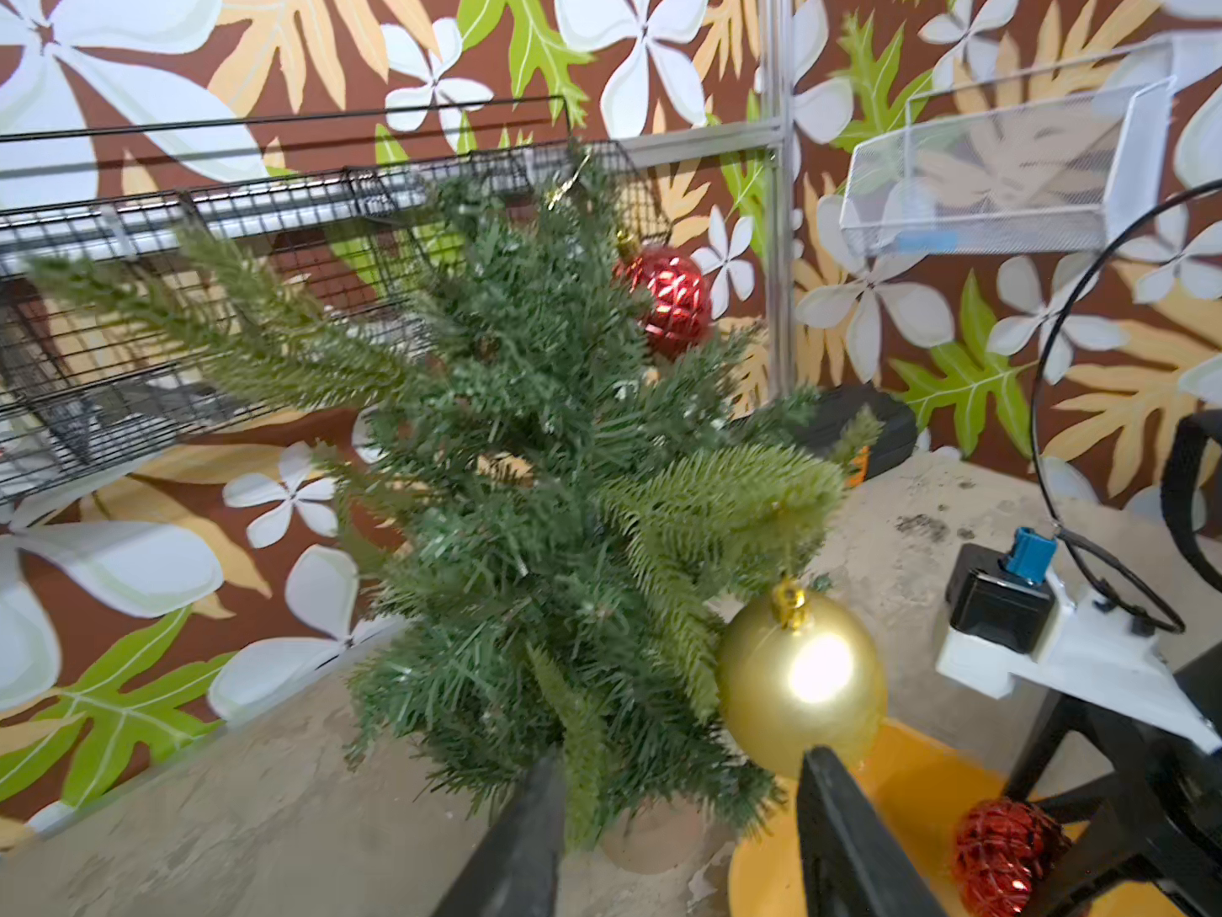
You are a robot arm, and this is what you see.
- If the camera swivels sideways, in which direction, right or left, does the gold ornament at (802, 685) get centred before it is lost?
= right
- From the camera's view, the red faceted ornament at (1010, 843) is not on which side of the gold ornament at (802, 685): left or right?
= left
- Because of the red faceted ornament at (1010, 843), which side of the frame is the safe lane, left or right?
= left
